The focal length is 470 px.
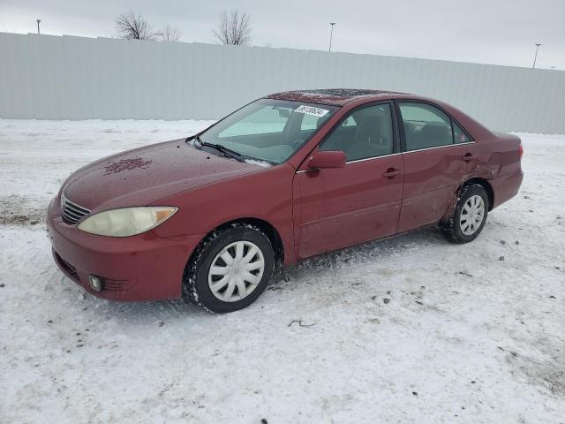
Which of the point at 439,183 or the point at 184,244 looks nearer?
the point at 184,244

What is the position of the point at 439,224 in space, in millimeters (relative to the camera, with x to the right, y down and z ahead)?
(1577, 129, 4719)

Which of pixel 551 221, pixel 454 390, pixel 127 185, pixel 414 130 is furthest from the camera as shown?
pixel 551 221

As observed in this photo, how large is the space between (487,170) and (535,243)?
978 mm

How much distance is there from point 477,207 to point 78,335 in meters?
3.82

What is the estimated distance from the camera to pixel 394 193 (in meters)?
4.01

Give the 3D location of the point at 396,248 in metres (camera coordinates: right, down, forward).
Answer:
(1.14, 0.36, 4.67)

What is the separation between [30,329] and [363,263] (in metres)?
2.69

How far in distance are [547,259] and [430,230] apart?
1163 mm

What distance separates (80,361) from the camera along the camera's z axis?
277 centimetres

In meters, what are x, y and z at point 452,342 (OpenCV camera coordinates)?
(1.12, 0.86, 3.09)

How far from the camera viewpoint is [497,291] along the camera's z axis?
3.83m

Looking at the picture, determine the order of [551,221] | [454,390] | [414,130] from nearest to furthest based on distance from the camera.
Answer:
[454,390]
[414,130]
[551,221]

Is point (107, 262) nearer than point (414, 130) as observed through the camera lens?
Yes

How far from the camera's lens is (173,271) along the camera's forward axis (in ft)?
9.82

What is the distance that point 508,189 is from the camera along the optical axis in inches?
201

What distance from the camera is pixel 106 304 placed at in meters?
3.38

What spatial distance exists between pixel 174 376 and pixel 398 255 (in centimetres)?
256

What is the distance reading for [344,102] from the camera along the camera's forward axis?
3918mm

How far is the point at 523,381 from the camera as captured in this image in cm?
273

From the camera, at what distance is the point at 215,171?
11.0 ft

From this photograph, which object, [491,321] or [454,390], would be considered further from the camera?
[491,321]

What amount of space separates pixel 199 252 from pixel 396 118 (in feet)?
7.17
